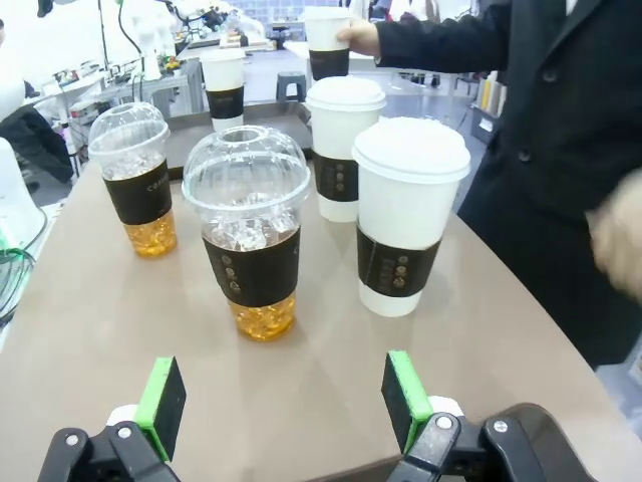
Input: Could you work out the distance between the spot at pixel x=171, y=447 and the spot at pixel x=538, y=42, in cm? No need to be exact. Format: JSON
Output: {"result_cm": 50}
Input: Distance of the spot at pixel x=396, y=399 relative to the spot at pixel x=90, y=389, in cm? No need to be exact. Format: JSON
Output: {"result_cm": 29}
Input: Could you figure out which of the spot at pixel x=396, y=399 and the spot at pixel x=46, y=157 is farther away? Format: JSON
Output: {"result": "spot at pixel x=46, y=157"}
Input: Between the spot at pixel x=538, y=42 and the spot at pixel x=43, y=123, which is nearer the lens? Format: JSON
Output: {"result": "spot at pixel x=538, y=42"}
